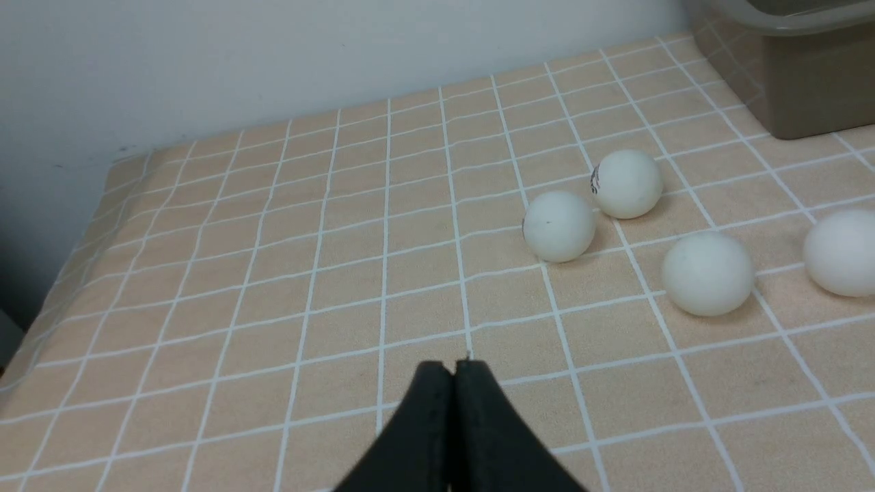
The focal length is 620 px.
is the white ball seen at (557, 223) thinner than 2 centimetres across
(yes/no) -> no
